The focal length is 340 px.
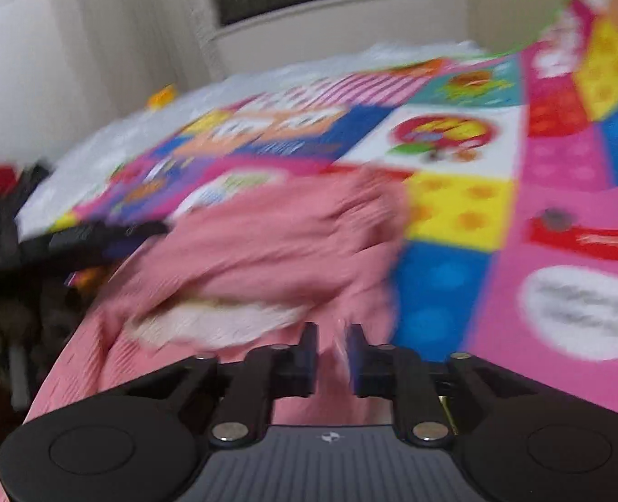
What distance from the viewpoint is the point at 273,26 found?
1.815m

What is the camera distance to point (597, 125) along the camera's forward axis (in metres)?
0.234

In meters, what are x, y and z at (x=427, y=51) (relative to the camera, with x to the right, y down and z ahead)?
(0.330, -0.575, 0.809)

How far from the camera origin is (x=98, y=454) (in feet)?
0.143

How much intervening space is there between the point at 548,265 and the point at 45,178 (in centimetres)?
158.9

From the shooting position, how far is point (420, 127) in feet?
1.298

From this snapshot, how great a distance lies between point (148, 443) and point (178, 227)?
239mm

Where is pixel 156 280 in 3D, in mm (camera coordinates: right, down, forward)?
(-112, 21, 230)

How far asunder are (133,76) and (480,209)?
242.9 centimetres

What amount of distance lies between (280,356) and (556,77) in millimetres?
480

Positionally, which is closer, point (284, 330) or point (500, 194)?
point (284, 330)

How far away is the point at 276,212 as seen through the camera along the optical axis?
0.826 ft

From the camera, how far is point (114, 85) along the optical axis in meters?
1.758

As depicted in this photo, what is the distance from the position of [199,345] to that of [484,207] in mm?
234

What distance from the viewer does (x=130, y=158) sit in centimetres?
71.2

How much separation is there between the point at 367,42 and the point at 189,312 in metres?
2.055

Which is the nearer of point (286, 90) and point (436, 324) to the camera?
point (436, 324)

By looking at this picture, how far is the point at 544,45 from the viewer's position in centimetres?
35.1

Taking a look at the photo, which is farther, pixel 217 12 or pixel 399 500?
pixel 217 12

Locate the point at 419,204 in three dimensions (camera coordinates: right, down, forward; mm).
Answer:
(91, -39, 270)

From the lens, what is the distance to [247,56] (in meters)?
1.977

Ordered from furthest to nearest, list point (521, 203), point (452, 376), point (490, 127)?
point (490, 127), point (521, 203), point (452, 376)

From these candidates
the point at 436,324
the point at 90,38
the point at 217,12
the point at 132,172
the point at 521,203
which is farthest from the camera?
the point at 217,12
